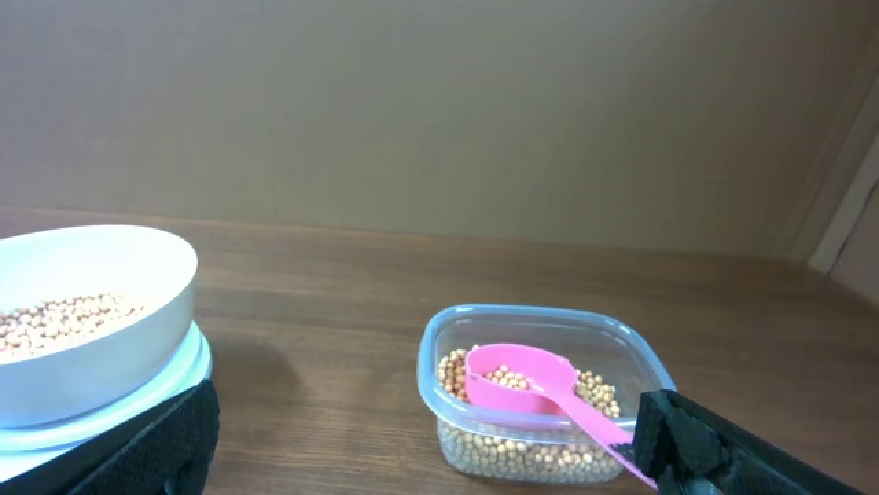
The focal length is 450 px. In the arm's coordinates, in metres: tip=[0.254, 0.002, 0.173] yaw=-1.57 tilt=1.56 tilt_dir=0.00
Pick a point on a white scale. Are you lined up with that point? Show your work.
White scale: at (32, 444)
Going straight down, the gripper lands: below the image
Error right in the image: about -0.207 m
Error up in the image: about 0.095 m
Image right, in the arm's axes = (cos(yaw), sin(yaw)) = (cos(-1.57), sin(-1.57)) = (0.001, -1.000)
Image up, in the arm's axes = (-sin(yaw), cos(yaw)) = (1.000, 0.001)
Move = error right * image right + error up * image up = -0.207 * (0.001, -1.000) + 0.095 * (1.000, 0.001) = (0.095, 0.207) m
New position = tip + move = (0.254, 0.002) + (0.095, 0.207) = (0.349, 0.209) m
Length of the move = sqrt(0.095^2 + 0.207^2) = 0.228 m
Lined up (within 0.02 m)? 0.228 >= 0.02, so no
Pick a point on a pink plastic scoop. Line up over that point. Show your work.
Pink plastic scoop: at (551, 398)
Going straight down, the gripper lands: below the image
Error right in the image: about 0.074 m
Error up in the image: about 0.125 m
Image right, in the arm's axes = (cos(yaw), sin(yaw)) = (cos(-1.57), sin(-1.57)) = (0.001, -1.000)
Image up, in the arm's axes = (-sin(yaw), cos(yaw)) = (1.000, 0.001)
Move = error right * image right + error up * image up = 0.074 * (0.001, -1.000) + 0.125 * (1.000, 0.001) = (0.125, -0.074) m
New position = tip + move = (0.254, 0.002) + (0.125, -0.074) = (0.379, -0.072) m
Length of the move = sqrt(0.125^2 + (-0.074)^2) = 0.145 m
Lined up before the move (within 0.02 m)? 0.145 >= 0.02, so no
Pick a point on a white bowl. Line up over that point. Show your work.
White bowl: at (102, 259)
Going straight down, the gripper lands: below the image
Error right in the image: about -0.261 m
Error up in the image: about 0.240 m
Image right, in the arm's axes = (cos(yaw), sin(yaw)) = (cos(-1.57), sin(-1.57)) = (0.001, -1.000)
Image up, in the arm's axes = (-sin(yaw), cos(yaw)) = (1.000, 0.001)
Move = error right * image right + error up * image up = -0.261 * (0.001, -1.000) + 0.240 * (1.000, 0.001) = (0.240, 0.261) m
New position = tip + move = (0.254, 0.002) + (0.240, 0.261) = (0.494, 0.263) m
Length of the move = sqrt(0.240^2 + 0.261^2) = 0.355 m
Lined up before the move (within 0.02 m)? 0.355 >= 0.02, so no
